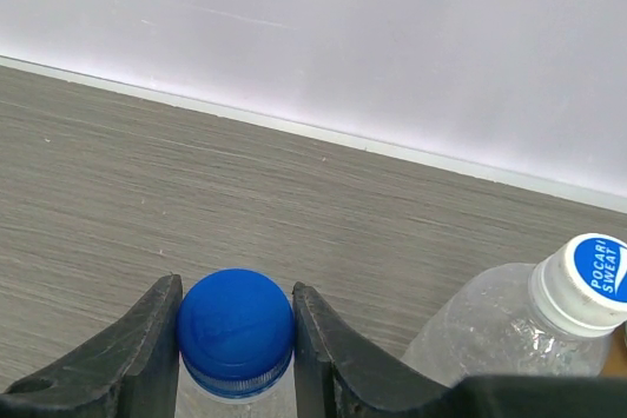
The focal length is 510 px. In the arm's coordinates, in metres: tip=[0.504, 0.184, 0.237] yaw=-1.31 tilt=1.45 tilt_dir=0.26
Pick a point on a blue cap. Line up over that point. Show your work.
Blue cap: at (236, 314)
Spot straight below the gripper: (237, 294)
Error right in the image ≈ 0.000 m
Error up in the image ≈ -0.016 m
Image right, in the arm's axes = (cos(yaw), sin(yaw)) = (cos(-1.31), sin(-1.31)) = (0.258, -0.966)
Image up, in the arm's axes = (-sin(yaw), cos(yaw)) = (0.966, 0.258)
Move = error right × image right + error up × image up = 0.000 × (0.258, -0.966) + (-0.016) × (0.966, 0.258) = (-0.015, -0.004) m
New position = tip + move = (0.504, 0.184) + (-0.015, -0.004) = (0.489, 0.180) m
Distance to move = √((-0.015)² + (-0.004)²) = 0.016 m
Lined up before the move (within 0.02 m)? 0.016 < 0.02, so yes
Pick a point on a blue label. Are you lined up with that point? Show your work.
Blue label: at (614, 273)
Spot straight below the gripper: (237, 294)
Error right in the image ≈ 0.125 m
Error up in the image ≈ 0.014 m
Image right, in the arm's axes = (cos(yaw), sin(yaw)) = (cos(-1.31), sin(-1.31)) = (0.258, -0.966)
Image up, in the arm's axes = (-sin(yaw), cos(yaw)) = (0.966, 0.258)
Move = error right × image right + error up × image up = 0.125 × (0.258, -0.966) + 0.014 × (0.966, 0.258) = (0.046, -0.117) m
New position = tip + move = (0.504, 0.184) + (0.046, -0.117) = (0.550, 0.067) m
Distance to move = √(0.046² + (-0.117)²) = 0.126 m
Lined up (within 0.02 m)? 0.126 ≥ 0.02, so no
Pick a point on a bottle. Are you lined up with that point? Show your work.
Bottle: at (527, 323)
Spot straight below the gripper: (237, 294)
Error right in the image ≈ 0.108 m
Error up in the image ≈ 0.008 m (measured parallel to the ground, though from here the point appears below the landing spot)
Image right, in the arm's axes = (cos(yaw), sin(yaw)) = (cos(-1.31), sin(-1.31)) = (0.258, -0.966)
Image up, in the arm's axes = (-sin(yaw), cos(yaw)) = (0.966, 0.258)
Move = error right × image right + error up × image up = 0.108 × (0.258, -0.966) + 0.008 × (0.966, 0.258) = (0.036, -0.102) m
New position = tip + move = (0.504, 0.184) + (0.036, -0.102) = (0.540, 0.082) m
Distance to move = √(0.036² + (-0.102)²) = 0.108 m
Lined up (within 0.02 m)? 0.108 ≥ 0.02, so no
